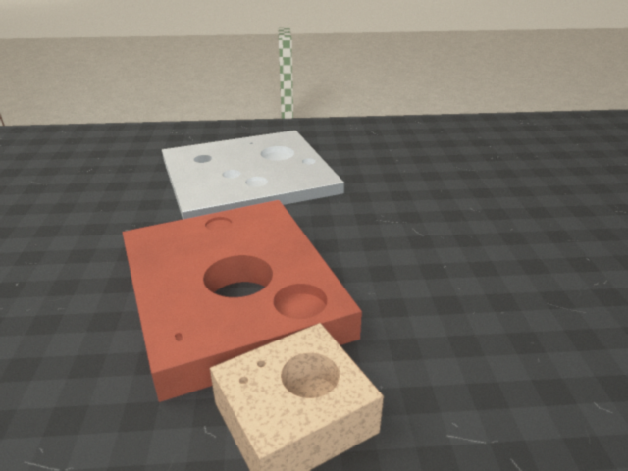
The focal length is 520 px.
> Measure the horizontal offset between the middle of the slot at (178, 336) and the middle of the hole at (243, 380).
6.3 centimeters
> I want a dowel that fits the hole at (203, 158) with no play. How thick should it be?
2.2 centimeters
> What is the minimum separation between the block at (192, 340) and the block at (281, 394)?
0.5 centimeters
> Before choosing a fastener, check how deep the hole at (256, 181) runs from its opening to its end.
0.4 centimeters
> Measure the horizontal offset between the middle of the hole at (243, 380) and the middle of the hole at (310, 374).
3.9 centimeters
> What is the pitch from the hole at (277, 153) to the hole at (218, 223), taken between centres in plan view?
18.4 centimeters
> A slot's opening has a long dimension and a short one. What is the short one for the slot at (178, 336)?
0.4 centimeters
